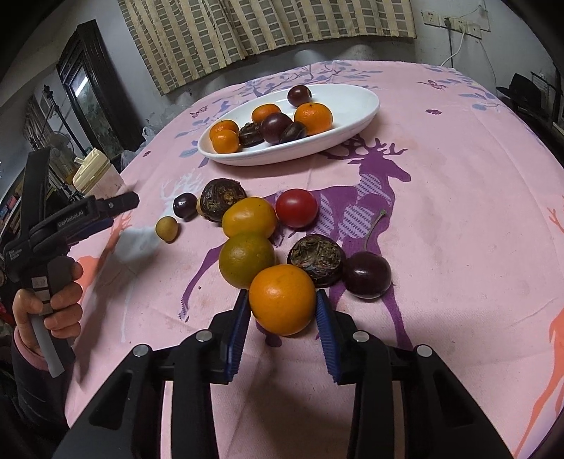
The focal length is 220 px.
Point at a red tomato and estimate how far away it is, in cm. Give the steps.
Position in the image: (296, 207)
Endpoints: (277, 216), (317, 200)
Size in the image = sqrt((317 - 277)**2 + (216 - 200)**2) = 43 px
True size ~ 3.2 cm
Distance = focal length * true size / size in the image = 220 * 3.2 / 43 = 16.4 cm
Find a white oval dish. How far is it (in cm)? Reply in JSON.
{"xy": [356, 106], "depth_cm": 25.7}
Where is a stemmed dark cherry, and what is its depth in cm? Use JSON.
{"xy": [367, 276], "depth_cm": 10.9}
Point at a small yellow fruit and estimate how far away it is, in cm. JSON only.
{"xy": [166, 228], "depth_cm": 20.1}
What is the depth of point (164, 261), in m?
0.195
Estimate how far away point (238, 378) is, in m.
0.111
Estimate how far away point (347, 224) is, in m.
0.159
